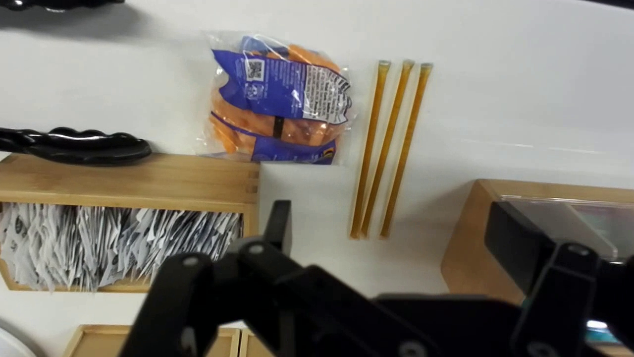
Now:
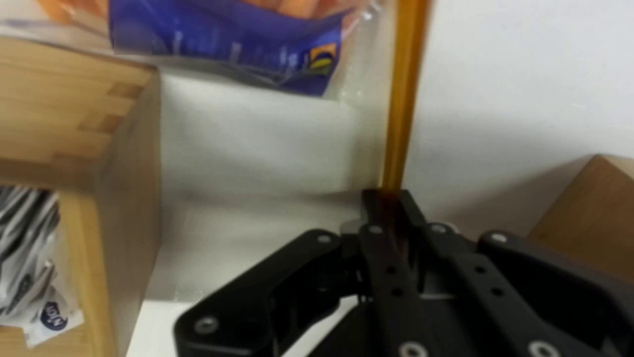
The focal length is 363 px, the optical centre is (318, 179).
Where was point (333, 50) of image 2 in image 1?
[332, 149]
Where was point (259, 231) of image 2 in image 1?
[307, 231]
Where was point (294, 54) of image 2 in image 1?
[316, 154]
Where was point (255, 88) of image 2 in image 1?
[301, 164]
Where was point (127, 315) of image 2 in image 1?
hidden
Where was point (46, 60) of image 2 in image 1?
[223, 165]
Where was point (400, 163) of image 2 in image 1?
[374, 191]
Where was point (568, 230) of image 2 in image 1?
[471, 219]
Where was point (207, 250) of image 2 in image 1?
hidden
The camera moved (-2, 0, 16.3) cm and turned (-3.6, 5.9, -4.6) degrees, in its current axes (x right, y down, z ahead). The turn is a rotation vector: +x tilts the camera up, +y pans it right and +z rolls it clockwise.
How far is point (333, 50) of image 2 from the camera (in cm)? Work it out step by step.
In image 1: (332, 149)
Lens distortion: small
Corrected for the turn = (332, 149) rotated by (3.6, -5.9, 4.6) degrees = (298, 126)
Shift in y = 126 - 50 = 76 px
Pixels from centre = 126 - 179 = -53 px
Depth = (focal length * move down - pixels from centre * move ahead) / shift = (363 * 0 - (-53) * 16.3) / 76 = (0 - (-863.9)) / 76 = 863.9 / 76 = 11.4 cm
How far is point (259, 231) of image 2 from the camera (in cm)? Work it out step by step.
In image 1: (307, 231)
Lens distortion: small
Corrected for the turn = (307, 231) rotated by (3.6, -5.9, 4.6) degrees = (266, 206)
Shift in y = 206 - 231 = -25 px
Pixels from centre = 206 - 179 = 27 px
Depth = (focal length * move down - pixels from centre * move ahead) / shift = (363 * 0 - 27 * 16.3) / (-25) = (0 - 440.1) / (-25) = -440.1 / (-25) = 17.6 cm
